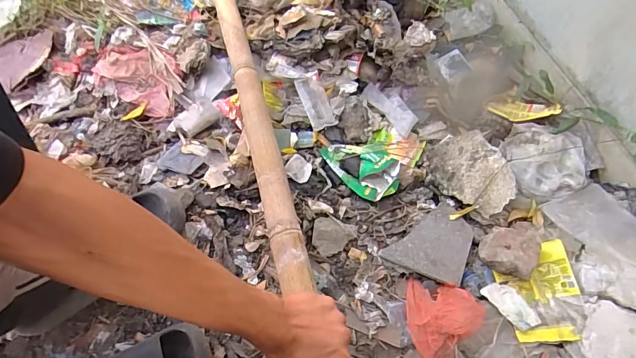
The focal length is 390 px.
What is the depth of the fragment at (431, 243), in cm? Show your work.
Opposite edges: (378, 252), (462, 277)
True size: about 14.7 cm
Size in pixels = sqrt((462 - 378)^2 + (277 - 252)^2) = 88 px
Depth = focal length * true size / size in pixels = 390 * 14.7 / 88 = 65.1 cm
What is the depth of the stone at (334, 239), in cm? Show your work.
Opposite edges: (312, 235), (356, 235)
True size: about 7.6 cm
Size in pixels = 356 - 312 = 44 px
Depth = focal length * true size / size in pixels = 390 * 7.6 / 44 = 67.4 cm
